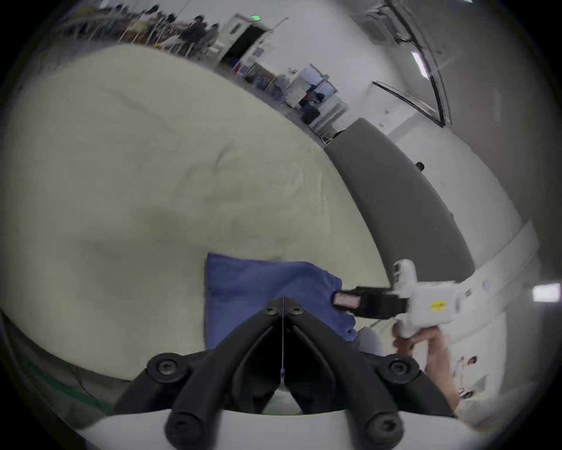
| farther target (point [311, 135], point [162, 176]) | Point [311, 135] |
| measured depth of point [229, 127] | 45.4 centimetres |
| point [218, 272] depth estimate | 20.7 centimetres |
| point [182, 325] or point [243, 119] in front | Point [182, 325] |
| point [352, 150] z distance from camera | 121.7 centimetres |
| Euclidean point [162, 176]–point [229, 127] | 33.2 centimetres |
